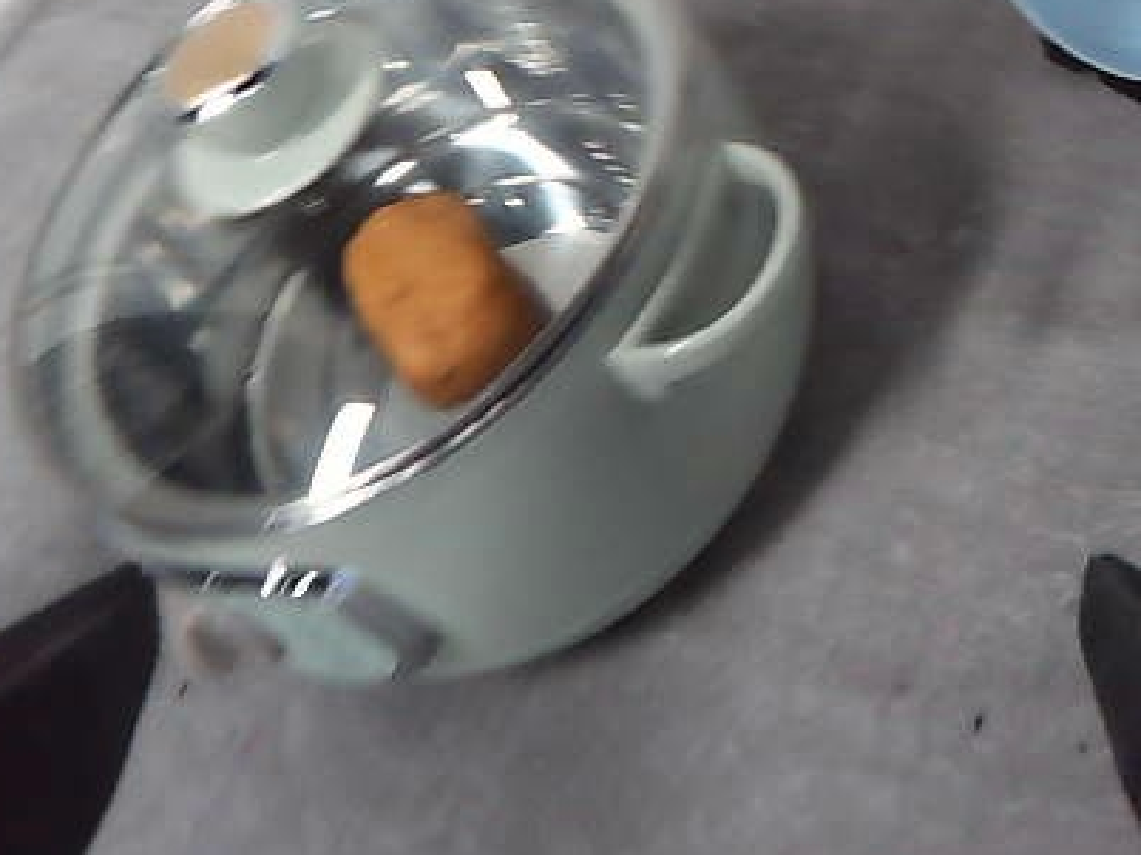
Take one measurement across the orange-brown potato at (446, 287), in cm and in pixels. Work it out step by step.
Actual size ≈ 4.9 cm
Opposite edges: (373, 340), (495, 253)
Size in pixels = √((495 - 373)² + (340 - 253)²) = 150 px
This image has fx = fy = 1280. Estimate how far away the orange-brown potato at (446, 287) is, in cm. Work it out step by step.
Distance from the camera = focal length · actual size / size in pixels = 1280 · 4.9 / 150 = 41.8 cm
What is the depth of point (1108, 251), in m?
0.426
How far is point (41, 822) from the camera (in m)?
0.090
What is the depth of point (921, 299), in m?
0.447
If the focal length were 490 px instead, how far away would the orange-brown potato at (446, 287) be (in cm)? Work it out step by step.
Distance from the camera = focal length · actual size / size in pixels = 490 · 4.9 / 150 = 16.0 cm
